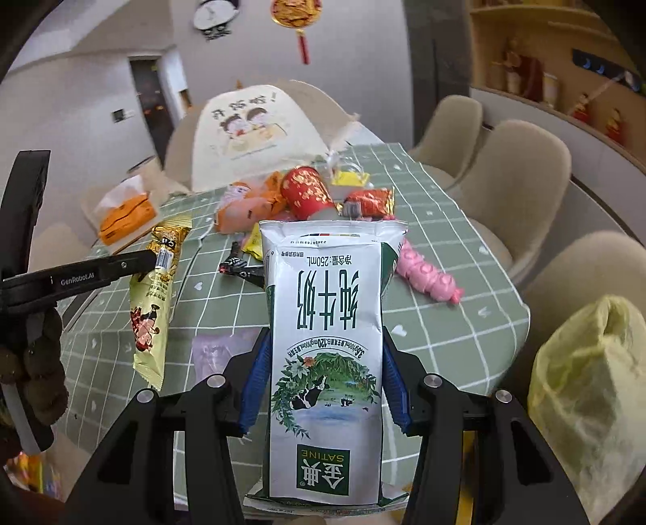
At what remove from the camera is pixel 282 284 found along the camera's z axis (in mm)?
111

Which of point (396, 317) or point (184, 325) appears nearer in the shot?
point (396, 317)

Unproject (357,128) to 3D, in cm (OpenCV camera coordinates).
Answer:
(12.0, -51.0, 78.0)

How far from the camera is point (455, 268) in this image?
0.906 feet

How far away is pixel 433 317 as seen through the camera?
23.5 cm

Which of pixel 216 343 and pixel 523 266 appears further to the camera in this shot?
pixel 523 266

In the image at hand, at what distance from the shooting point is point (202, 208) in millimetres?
487

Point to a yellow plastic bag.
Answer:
(585,396)

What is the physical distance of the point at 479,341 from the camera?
20.5 centimetres

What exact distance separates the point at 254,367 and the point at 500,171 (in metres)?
0.966

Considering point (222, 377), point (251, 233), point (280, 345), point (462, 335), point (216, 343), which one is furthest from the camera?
point (251, 233)

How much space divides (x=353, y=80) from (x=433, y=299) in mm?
1998

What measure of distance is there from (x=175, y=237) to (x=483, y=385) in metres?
0.314

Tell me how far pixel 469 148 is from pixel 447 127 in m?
0.205

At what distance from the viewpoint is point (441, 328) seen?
22.5 centimetres

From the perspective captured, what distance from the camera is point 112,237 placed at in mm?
404

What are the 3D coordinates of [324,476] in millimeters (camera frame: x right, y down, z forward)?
(0, 82, 75)

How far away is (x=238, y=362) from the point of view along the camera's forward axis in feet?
0.286
